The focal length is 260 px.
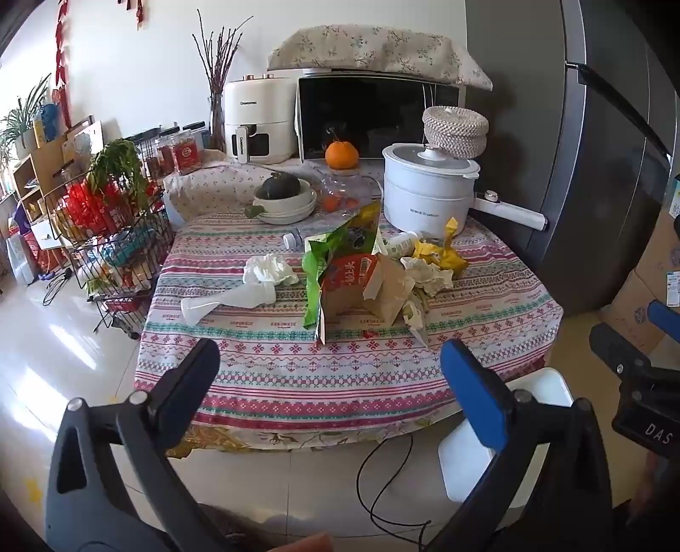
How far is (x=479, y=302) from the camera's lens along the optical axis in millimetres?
418

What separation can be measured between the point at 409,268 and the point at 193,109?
1.040 metres

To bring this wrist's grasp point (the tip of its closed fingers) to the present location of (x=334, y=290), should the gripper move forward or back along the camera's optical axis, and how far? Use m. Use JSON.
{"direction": "forward", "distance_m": 0.230}

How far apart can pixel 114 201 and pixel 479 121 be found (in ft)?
2.826

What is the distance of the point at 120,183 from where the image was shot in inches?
16.94

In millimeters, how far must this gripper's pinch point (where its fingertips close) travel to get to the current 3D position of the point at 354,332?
272

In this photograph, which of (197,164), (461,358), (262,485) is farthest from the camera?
(197,164)

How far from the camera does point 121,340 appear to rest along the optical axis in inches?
27.48

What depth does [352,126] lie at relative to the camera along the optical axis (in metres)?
0.623

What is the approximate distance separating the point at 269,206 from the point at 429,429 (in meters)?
0.670

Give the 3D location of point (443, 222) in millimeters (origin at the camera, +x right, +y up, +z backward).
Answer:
(252, 100, -532)

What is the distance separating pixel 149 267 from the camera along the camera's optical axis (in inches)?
23.98

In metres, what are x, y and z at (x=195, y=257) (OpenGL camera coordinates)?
(-0.306, 0.024, -0.544)

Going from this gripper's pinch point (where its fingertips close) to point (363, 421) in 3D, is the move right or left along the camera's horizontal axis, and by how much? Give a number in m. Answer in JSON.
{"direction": "right", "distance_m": 0.046}

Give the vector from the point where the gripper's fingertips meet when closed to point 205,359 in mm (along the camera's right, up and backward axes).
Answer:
(-49, -2, 40)

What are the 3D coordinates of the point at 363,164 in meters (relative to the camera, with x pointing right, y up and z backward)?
(0.090, 0.277, -0.660)

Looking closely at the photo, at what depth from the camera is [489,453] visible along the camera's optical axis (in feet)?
0.821

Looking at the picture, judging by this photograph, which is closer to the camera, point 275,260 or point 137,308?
point 275,260

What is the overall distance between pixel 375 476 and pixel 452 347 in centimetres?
55.1

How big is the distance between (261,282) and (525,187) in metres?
0.712

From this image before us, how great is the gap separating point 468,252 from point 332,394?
1.431 ft

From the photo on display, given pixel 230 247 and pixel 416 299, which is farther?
pixel 230 247

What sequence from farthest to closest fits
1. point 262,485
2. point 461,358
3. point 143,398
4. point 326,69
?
point 326,69
point 262,485
point 461,358
point 143,398

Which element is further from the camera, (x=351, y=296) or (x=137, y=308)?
(x=137, y=308)

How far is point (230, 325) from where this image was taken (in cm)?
40.0

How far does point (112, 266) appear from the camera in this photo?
51.5cm

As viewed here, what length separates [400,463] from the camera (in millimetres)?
453
